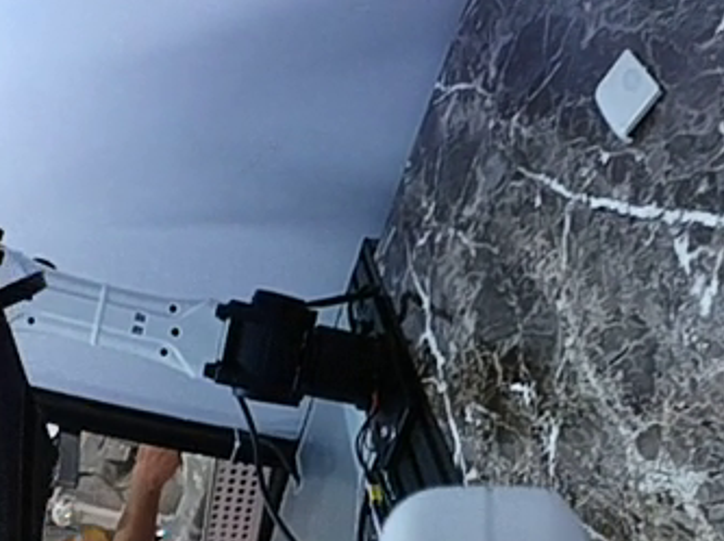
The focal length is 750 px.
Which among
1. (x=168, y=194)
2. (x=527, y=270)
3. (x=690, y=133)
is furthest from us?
(x=168, y=194)

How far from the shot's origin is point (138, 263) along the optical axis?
796mm

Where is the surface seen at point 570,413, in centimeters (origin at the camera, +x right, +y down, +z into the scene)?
(10.2, 7.1, 35.2)

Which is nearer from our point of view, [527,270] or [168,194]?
[527,270]

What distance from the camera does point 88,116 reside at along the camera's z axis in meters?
0.726

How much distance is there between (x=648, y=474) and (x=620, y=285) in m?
0.094

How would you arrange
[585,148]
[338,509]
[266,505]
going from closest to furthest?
[585,148] → [338,509] → [266,505]

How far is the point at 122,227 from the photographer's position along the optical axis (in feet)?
2.551

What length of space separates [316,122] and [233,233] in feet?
0.487

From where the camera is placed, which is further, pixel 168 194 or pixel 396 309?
pixel 168 194

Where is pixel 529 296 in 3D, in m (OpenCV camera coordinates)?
(0.097, 0.015, 0.426)

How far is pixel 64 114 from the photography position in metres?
0.722

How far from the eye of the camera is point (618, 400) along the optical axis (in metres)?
0.317

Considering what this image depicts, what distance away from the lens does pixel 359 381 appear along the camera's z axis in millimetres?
622

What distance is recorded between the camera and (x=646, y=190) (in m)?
0.331

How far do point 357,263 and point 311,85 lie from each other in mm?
203

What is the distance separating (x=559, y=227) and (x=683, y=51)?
0.125m

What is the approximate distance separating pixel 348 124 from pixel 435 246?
0.220 metres

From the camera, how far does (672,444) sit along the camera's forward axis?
0.273 meters

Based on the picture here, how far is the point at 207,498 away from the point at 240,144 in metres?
0.494

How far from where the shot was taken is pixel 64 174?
0.747 meters

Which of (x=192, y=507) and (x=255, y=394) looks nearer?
(x=255, y=394)

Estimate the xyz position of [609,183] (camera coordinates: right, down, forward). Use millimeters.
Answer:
(127, -45, 367)
